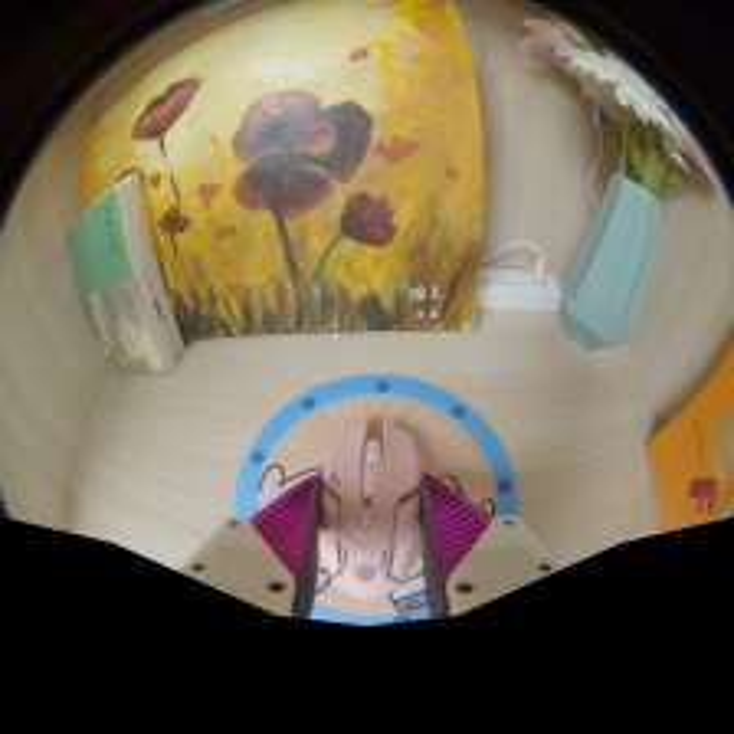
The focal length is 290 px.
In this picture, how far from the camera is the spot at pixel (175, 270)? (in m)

Approx. 0.247 m

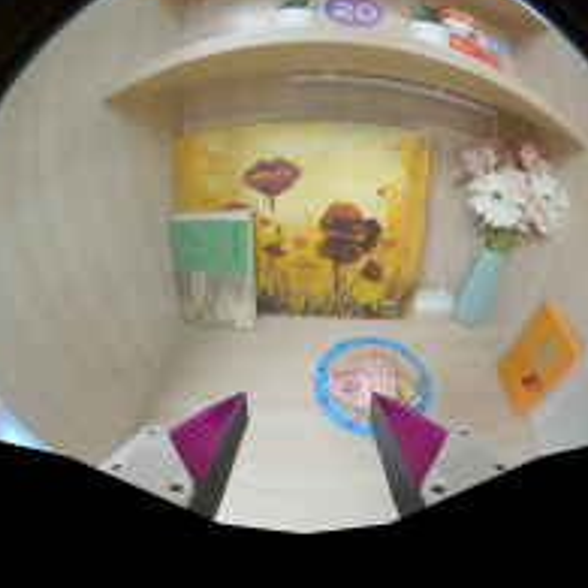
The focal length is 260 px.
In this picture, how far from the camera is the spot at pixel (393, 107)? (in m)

Approx. 0.383 m

